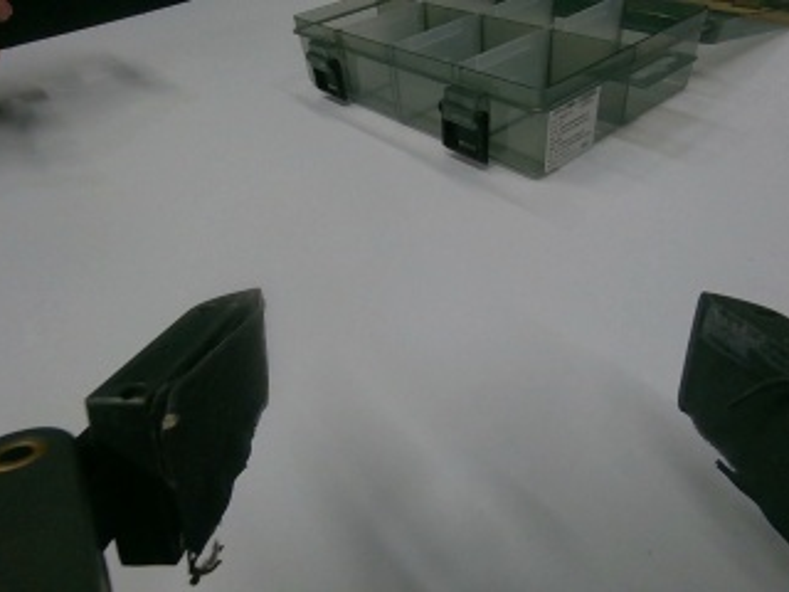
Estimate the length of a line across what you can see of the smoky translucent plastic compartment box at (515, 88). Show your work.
Real size: about 20.1 cm
Edges: (321, 88), (681, 88)
Size in pixels = 681 - 321 = 360 px
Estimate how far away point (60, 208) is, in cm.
26.7
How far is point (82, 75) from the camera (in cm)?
42.1
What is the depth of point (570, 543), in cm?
12.3
